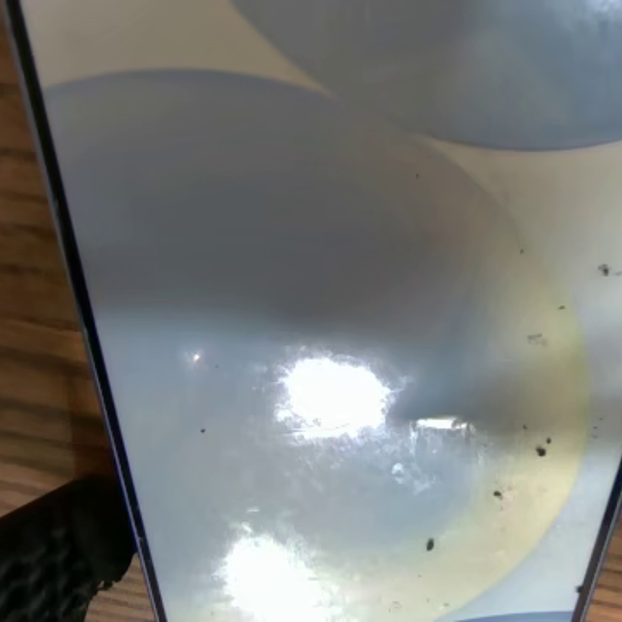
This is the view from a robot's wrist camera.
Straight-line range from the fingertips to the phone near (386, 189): 56 millimeters.
